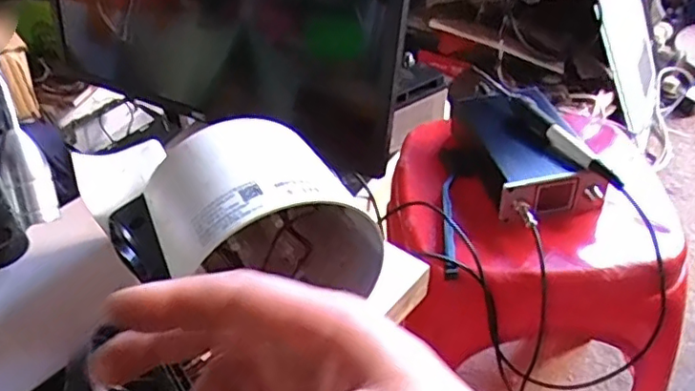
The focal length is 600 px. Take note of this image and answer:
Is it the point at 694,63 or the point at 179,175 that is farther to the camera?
the point at 694,63

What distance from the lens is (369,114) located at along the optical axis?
692mm

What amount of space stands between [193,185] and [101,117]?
2.879 feet

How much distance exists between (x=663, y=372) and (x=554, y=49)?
0.802 m

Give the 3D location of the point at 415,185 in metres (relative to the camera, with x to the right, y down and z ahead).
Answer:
(0.068, -0.010, 0.596)

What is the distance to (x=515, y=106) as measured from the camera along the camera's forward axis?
2.025 ft

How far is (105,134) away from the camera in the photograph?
1148 millimetres

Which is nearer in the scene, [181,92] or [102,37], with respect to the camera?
[102,37]

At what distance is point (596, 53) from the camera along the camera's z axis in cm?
127.4

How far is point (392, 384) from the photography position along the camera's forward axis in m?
0.194

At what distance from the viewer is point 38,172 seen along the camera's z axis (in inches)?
15.01

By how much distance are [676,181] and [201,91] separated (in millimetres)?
1023

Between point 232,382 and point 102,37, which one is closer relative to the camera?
point 232,382

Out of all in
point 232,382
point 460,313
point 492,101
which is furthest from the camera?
point 492,101

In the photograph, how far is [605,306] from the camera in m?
0.523

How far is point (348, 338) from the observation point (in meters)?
0.201

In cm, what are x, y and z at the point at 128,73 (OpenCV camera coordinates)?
(-40.9, -22.7, 111.6)

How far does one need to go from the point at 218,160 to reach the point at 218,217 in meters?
0.045

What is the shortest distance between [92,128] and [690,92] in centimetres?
129.1

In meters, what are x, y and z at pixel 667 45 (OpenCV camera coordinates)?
(0.790, -0.371, 1.474)

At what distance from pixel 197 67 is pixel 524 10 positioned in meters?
0.709

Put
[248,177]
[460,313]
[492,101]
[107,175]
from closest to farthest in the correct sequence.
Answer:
[248,177] < [107,175] < [460,313] < [492,101]

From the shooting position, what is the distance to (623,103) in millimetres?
1323
